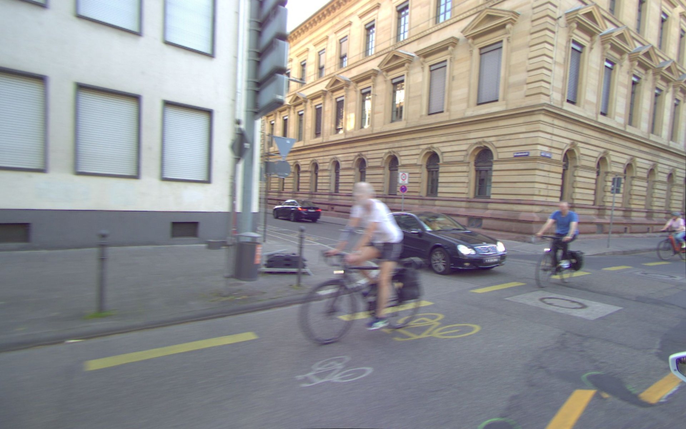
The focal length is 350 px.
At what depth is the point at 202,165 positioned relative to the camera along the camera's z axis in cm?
1028

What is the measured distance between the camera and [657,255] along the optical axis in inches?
530

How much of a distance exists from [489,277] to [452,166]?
12.0 meters

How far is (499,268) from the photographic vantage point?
351 inches

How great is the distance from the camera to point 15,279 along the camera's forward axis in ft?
19.1

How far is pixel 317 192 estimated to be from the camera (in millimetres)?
30056

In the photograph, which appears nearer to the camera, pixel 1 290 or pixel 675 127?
pixel 1 290

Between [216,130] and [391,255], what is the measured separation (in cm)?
780

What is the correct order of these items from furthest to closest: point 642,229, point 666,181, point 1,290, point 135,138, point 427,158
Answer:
point 666,181
point 642,229
point 427,158
point 135,138
point 1,290

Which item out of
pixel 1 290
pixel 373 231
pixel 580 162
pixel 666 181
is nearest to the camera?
pixel 373 231

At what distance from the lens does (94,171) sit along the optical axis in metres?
8.60

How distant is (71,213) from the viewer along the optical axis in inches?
326

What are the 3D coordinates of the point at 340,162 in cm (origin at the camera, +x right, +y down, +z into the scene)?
(-43, -405, 2740)

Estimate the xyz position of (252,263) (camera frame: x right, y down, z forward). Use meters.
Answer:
(-1.51, 0.72, 5.65)

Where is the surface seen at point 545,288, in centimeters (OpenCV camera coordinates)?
(389, 133, 685)

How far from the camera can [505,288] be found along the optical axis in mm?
6697

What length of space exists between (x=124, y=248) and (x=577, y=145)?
64.7 feet

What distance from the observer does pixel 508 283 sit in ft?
23.6

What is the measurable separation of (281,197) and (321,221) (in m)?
12.4

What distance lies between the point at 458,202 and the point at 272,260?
535 inches

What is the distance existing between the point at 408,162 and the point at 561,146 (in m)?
7.97

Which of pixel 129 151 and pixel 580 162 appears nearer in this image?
pixel 129 151
